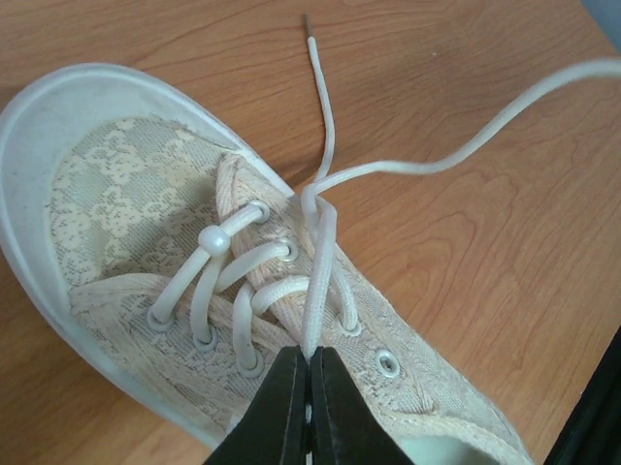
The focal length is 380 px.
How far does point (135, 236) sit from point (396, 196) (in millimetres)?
157

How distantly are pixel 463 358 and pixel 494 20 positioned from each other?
12.07 inches

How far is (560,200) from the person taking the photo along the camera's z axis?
0.993 feet

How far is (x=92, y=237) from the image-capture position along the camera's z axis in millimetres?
134

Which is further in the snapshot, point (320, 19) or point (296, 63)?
point (320, 19)

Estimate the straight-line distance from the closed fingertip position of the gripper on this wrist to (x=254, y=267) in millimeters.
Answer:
35

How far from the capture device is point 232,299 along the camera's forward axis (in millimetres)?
120

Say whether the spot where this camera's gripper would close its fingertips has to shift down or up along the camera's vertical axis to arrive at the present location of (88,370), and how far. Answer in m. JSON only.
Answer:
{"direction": "down", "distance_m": 0.021}

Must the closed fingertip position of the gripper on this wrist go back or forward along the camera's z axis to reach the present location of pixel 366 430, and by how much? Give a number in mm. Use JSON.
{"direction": "back", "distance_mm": 37}

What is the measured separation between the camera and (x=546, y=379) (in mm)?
243

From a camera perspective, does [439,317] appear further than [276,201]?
Yes

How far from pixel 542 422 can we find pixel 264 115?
251 mm

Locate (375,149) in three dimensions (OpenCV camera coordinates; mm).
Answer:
(45, -55, 244)

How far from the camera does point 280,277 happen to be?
0.115 meters

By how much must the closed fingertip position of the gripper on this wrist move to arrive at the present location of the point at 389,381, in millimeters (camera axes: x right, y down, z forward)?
(23, 7, 12)

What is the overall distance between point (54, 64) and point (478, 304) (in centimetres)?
27.0

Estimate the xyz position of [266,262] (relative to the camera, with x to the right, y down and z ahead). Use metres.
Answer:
(-0.012, 0.008, 0.116)

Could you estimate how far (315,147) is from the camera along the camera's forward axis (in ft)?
0.744

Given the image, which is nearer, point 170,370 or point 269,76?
point 170,370

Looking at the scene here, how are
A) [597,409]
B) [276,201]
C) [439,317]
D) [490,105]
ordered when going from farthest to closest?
[490,105], [597,409], [439,317], [276,201]

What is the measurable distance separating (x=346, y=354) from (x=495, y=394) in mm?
165

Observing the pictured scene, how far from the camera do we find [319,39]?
0.835ft

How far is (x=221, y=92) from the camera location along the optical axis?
0.700 ft

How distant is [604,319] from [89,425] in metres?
0.337

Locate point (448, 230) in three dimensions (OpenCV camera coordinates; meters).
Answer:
(0.093, -0.003, 0.248)

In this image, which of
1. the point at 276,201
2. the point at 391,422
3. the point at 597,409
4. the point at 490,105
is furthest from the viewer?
the point at 490,105

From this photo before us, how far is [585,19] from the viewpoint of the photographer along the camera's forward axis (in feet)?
1.358
